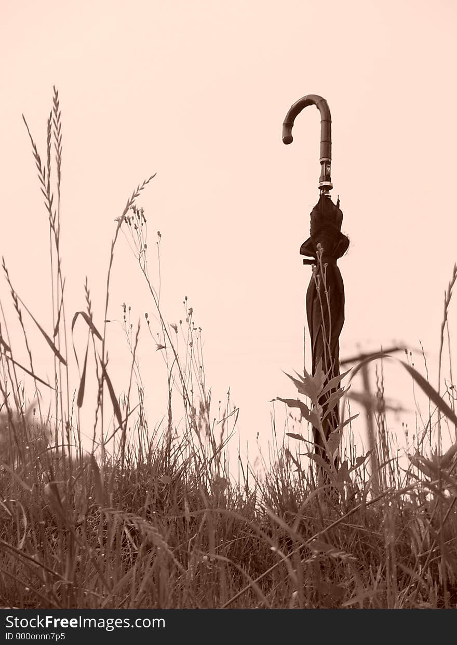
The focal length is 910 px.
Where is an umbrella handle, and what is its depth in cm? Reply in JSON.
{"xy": [324, 135], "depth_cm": 192.5}
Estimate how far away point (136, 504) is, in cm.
148.8
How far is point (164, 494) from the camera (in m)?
1.536
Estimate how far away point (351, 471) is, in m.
1.424
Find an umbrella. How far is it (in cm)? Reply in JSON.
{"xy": [324, 270], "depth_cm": 176.3}
